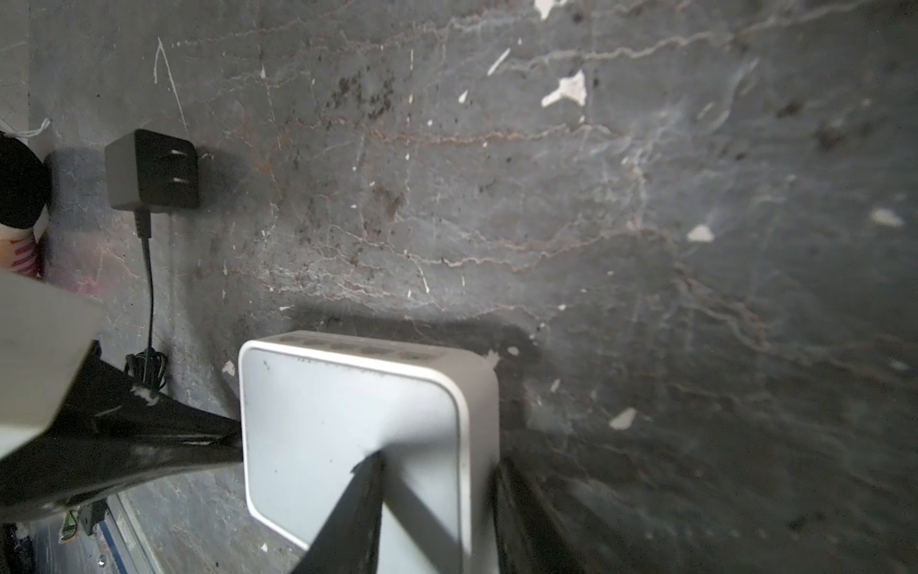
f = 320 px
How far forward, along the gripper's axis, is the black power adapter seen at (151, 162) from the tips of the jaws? 0.113 m
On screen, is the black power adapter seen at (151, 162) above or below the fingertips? above
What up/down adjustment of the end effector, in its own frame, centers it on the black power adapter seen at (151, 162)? 0.068 m up
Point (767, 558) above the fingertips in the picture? no
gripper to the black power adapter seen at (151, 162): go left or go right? left
